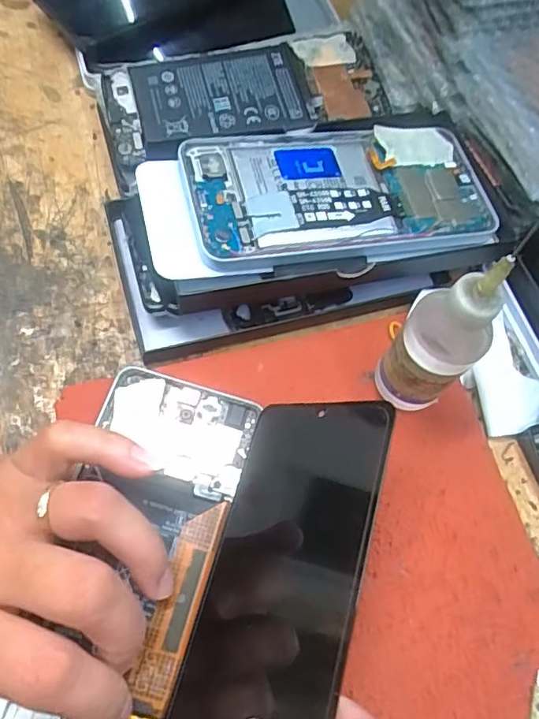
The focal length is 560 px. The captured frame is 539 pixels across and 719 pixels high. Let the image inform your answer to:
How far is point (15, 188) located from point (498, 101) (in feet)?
0.858

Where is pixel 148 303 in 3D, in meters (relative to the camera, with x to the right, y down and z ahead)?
(-0.060, -0.028, 0.279)

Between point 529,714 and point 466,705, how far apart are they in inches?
1.01

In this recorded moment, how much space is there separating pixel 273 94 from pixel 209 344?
0.150 meters

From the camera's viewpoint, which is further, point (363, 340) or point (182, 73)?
point (182, 73)

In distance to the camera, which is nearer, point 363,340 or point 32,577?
point 32,577

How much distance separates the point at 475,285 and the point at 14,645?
0.197 metres

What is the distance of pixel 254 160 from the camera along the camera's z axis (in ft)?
0.920

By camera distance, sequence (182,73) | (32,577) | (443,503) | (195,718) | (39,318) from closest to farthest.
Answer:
(32,577) → (195,718) → (443,503) → (39,318) → (182,73)

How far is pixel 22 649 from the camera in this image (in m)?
0.178

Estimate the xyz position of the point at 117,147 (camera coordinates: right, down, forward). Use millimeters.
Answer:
(-84, -116, 307)

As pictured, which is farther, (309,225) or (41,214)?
(41,214)

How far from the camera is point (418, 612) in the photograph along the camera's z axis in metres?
0.243

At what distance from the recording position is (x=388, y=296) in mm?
294

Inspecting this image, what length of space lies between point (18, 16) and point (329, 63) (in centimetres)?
21.4

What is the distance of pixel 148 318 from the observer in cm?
28.4

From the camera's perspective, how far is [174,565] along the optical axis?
234 mm

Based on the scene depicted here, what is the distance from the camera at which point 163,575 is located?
8.48 inches

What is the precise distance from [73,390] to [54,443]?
2.48 inches

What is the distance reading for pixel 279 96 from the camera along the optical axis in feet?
1.039

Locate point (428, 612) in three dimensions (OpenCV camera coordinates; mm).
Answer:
(69, 110, 243)

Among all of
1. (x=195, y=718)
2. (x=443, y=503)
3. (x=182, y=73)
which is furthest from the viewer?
(x=182, y=73)

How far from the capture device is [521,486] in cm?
27.4
